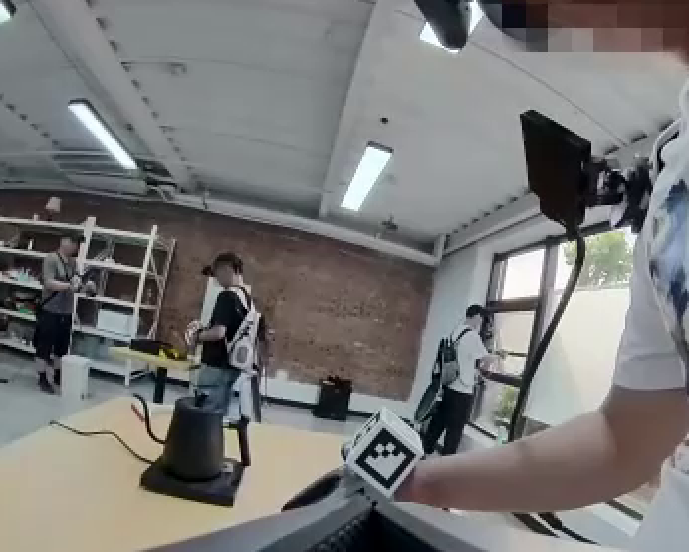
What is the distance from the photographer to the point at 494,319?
337.4 centimetres

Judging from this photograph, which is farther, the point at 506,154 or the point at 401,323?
the point at 401,323

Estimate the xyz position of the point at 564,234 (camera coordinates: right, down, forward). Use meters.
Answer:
(2.116, -0.515, 2.581)

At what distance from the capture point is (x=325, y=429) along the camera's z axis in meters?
3.21

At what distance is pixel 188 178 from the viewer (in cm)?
395.9

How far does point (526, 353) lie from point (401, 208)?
229.0 cm

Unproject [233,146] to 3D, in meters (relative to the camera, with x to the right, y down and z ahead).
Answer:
(-1.190, -1.440, 3.249)

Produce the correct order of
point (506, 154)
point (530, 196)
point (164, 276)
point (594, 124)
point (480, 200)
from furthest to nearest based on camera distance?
point (164, 276) > point (480, 200) > point (530, 196) > point (506, 154) > point (594, 124)

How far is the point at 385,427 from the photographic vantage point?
292mm

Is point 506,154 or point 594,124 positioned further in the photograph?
point 506,154

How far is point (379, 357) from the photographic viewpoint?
4323 mm

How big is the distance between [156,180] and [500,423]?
5.22m

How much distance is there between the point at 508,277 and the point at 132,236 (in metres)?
4.63

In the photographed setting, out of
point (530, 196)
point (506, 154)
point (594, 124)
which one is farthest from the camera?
point (530, 196)

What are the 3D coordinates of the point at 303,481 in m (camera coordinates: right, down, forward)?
(-0.114, 0.512, 0.641)

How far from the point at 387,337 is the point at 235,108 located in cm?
340.4

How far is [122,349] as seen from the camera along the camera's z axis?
193.8 centimetres

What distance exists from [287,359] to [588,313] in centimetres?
365.8

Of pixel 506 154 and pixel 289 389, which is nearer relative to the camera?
pixel 506 154

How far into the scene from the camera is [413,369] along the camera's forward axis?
4357mm

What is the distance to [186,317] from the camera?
13.032 ft

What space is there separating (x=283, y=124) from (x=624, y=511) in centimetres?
415.0

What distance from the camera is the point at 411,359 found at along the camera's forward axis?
4.38 metres
